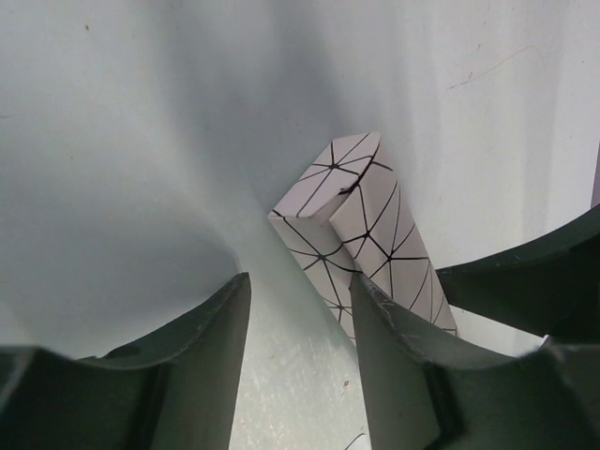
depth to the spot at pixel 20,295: 10.2 cm.
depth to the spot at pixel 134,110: 11.2 cm.
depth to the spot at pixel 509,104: 28.5 cm.
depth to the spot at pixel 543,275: 17.2 cm.
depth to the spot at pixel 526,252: 17.8 cm.
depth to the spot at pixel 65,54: 9.8 cm.
